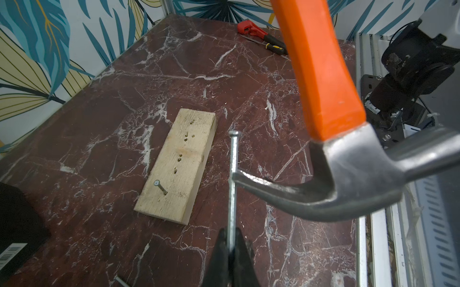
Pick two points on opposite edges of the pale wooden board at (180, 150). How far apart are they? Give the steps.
Physical size ≈ 20.0 cm
Edge pixels: (160, 217), (193, 110)
Size in the image = sqrt((193 - 160)^2 + (217 - 110)^2) = 112 px
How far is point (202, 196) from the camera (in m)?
0.29
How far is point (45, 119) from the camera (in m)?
0.42
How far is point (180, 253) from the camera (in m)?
0.25
